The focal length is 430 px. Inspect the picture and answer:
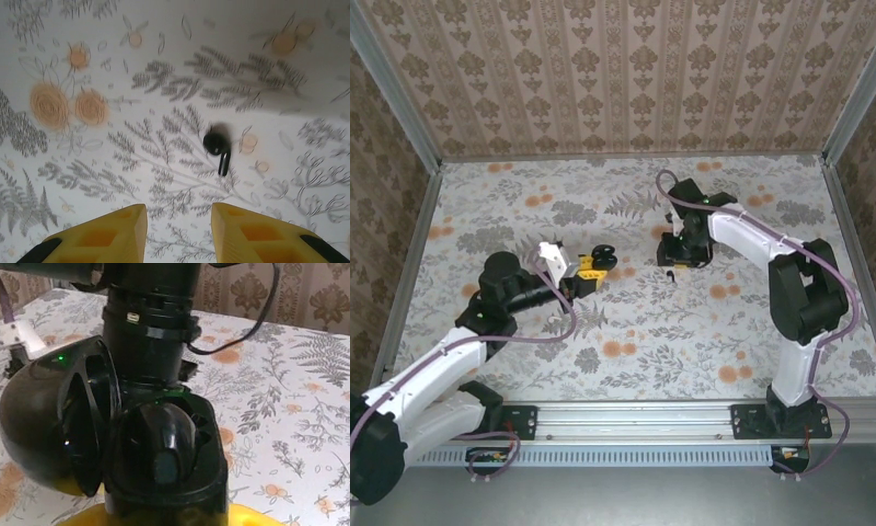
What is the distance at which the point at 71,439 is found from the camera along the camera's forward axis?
6.3 cm

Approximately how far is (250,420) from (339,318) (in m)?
0.34

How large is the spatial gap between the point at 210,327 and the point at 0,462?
1.289 ft

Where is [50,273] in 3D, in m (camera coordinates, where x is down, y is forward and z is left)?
(-0.073, 0.253, 0.076)

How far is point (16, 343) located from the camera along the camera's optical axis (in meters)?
0.29

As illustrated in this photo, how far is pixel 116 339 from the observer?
0.27m

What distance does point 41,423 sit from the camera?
0.06m

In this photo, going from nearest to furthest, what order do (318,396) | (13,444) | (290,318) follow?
1. (13,444)
2. (318,396)
3. (290,318)

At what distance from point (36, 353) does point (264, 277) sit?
541 mm

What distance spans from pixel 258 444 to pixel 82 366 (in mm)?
409

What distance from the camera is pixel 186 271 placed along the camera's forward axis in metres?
0.26

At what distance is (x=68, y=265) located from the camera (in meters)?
0.25

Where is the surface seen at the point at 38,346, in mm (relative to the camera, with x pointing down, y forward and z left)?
(-34, 299, 97)

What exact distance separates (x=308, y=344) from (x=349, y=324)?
129 millimetres

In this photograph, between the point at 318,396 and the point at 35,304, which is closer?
the point at 318,396

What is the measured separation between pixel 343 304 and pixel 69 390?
0.72 m

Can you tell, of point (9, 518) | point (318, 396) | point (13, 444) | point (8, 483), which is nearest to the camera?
point (13, 444)

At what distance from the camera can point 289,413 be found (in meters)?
0.51

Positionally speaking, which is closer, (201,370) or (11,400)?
(11,400)

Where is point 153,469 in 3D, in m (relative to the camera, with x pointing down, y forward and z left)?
(0.011, 0.062, 0.003)

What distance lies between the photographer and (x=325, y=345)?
647mm

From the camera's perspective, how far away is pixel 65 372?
0.07 m

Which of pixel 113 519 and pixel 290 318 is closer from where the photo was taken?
pixel 113 519
